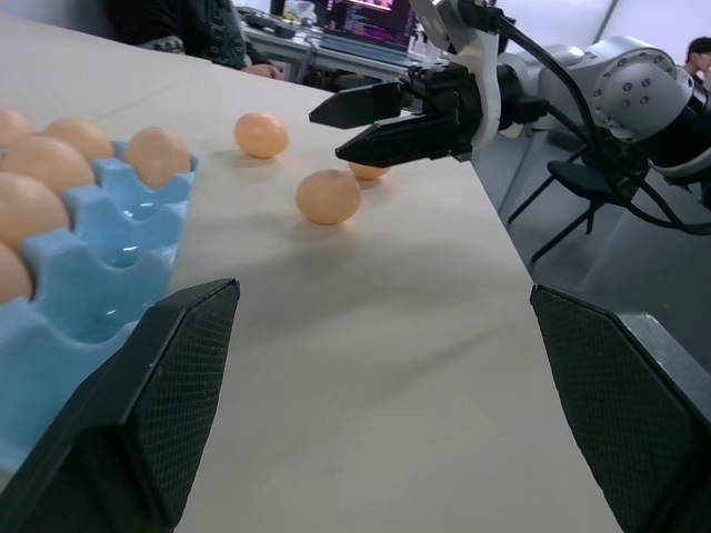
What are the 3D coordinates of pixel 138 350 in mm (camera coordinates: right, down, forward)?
(-33, 12, 66)

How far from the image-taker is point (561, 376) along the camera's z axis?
90 mm

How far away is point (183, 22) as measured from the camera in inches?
42.82

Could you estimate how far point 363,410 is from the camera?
0.211 meters

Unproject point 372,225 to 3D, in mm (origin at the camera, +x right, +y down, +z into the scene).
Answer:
(16, -38, 381)

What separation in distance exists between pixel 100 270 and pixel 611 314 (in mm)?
201

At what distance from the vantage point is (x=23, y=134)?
27.8 centimetres

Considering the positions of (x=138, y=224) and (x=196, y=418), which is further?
(x=138, y=224)

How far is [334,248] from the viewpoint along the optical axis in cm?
33.7

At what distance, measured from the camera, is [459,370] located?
0.251 metres

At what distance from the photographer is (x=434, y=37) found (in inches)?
12.44

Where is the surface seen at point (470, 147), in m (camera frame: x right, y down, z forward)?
(0.084, -0.089, 0.316)

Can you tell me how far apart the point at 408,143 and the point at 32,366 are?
0.247 m

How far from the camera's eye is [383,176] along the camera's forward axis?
0.487 metres

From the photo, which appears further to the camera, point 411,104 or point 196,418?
point 411,104

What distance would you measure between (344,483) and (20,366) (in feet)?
0.425

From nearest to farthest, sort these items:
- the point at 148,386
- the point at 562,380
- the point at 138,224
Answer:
the point at 148,386 → the point at 562,380 → the point at 138,224

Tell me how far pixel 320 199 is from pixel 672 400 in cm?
29.1

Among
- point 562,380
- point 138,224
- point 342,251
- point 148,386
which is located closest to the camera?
point 148,386

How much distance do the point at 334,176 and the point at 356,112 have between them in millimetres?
57

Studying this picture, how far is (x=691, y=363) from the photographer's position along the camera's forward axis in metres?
0.065

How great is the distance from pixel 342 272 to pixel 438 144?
0.372 feet

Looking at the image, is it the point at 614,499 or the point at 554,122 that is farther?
the point at 554,122
